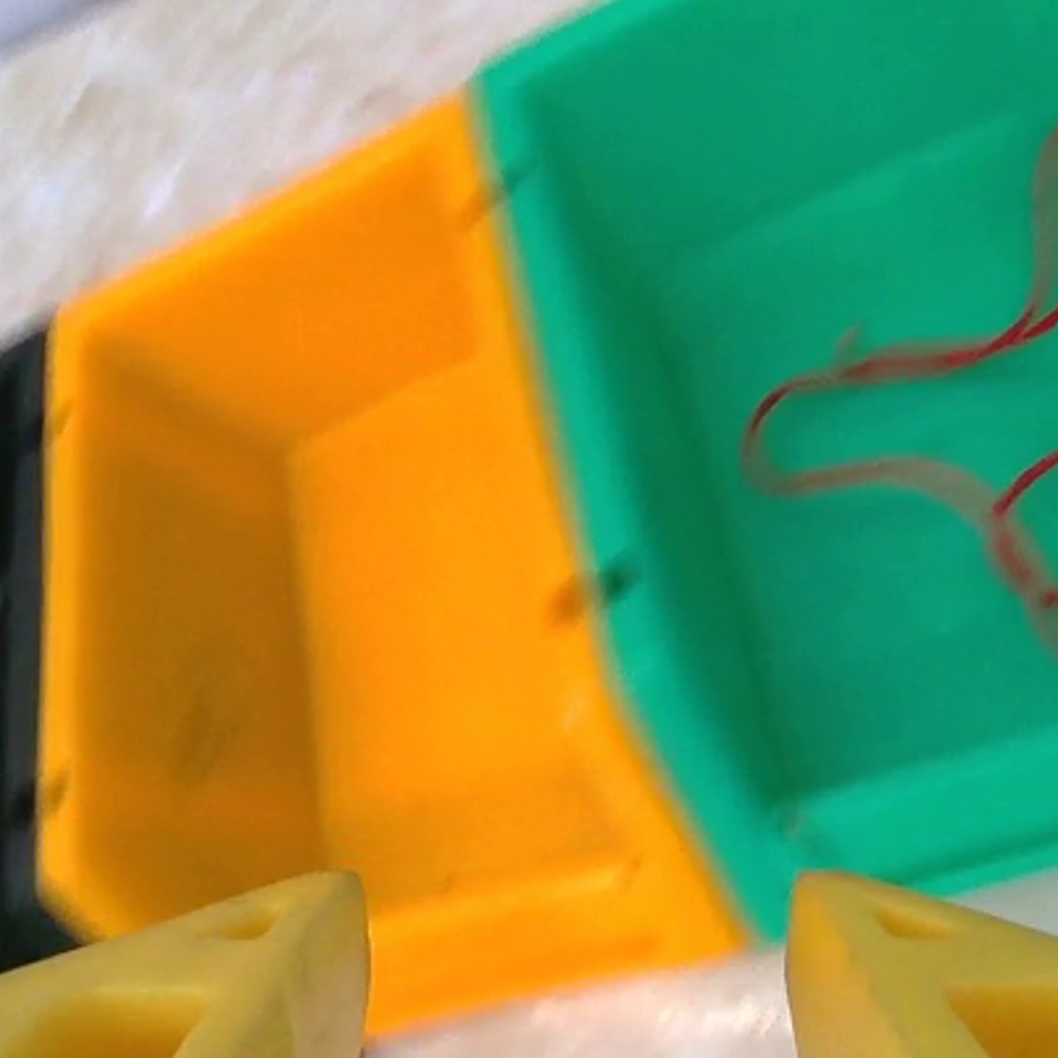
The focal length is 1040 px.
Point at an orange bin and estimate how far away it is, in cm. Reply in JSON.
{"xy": [322, 659], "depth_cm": 28.1}
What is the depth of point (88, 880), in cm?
19.8
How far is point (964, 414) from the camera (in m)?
0.23
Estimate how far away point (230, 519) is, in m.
0.28
